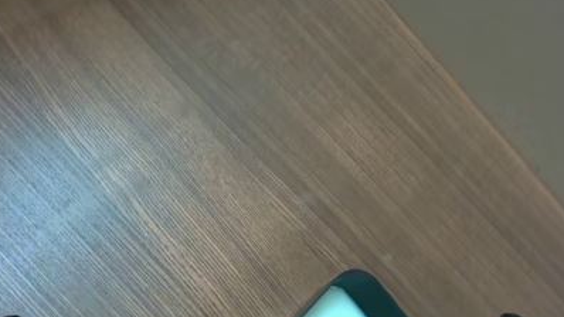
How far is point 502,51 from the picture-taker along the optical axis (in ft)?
1.598

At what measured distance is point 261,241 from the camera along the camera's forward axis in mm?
376

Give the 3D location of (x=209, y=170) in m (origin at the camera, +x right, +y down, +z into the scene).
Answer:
(-0.061, 0.010, 0.383)

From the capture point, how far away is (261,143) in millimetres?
411

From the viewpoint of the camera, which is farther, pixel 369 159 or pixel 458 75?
pixel 458 75

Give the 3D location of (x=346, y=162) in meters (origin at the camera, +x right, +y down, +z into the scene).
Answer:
(0.060, 0.004, 0.439)

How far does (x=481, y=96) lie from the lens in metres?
0.530

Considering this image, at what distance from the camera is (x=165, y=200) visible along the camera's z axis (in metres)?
0.359

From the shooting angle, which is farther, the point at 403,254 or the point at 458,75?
the point at 458,75

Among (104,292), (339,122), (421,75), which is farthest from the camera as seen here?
(421,75)

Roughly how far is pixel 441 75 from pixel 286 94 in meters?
0.201

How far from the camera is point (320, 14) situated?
50.0 centimetres

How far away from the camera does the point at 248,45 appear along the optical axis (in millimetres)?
448

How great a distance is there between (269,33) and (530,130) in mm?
302

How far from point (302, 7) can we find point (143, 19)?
6.67 inches

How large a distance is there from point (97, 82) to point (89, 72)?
0.010 meters

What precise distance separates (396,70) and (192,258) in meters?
0.306

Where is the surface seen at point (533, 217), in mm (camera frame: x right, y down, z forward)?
(272, 64, 505)

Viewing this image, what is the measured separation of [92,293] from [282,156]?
0.194 m

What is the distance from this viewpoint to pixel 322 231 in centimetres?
40.1

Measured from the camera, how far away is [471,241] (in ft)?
1.513

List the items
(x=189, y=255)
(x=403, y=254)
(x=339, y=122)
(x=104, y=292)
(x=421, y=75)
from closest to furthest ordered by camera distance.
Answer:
(x=104, y=292), (x=189, y=255), (x=403, y=254), (x=339, y=122), (x=421, y=75)

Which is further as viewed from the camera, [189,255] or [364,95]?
[364,95]
